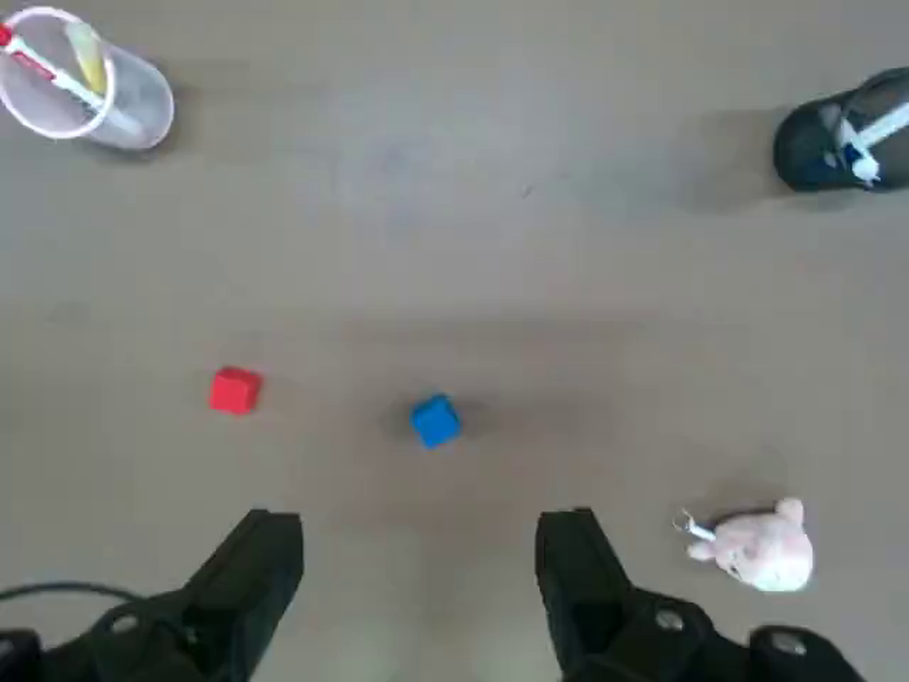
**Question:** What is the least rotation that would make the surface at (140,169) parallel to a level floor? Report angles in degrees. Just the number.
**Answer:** 0

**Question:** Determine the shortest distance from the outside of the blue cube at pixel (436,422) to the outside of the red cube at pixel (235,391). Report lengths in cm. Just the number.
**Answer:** 15

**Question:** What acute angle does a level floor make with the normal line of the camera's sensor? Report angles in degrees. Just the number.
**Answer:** 79

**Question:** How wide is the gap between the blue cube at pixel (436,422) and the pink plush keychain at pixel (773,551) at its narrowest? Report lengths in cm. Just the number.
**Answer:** 26

